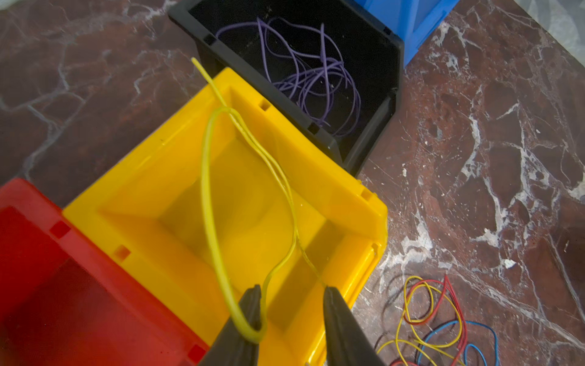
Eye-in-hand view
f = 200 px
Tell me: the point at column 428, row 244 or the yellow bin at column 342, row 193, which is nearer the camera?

The yellow bin at column 342, row 193

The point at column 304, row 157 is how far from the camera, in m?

0.141 metres

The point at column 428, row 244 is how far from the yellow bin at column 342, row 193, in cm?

15.3 centimetres

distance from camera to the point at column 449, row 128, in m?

0.268 metres

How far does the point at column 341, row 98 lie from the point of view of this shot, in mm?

240 millimetres

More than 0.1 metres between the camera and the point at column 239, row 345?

Nope

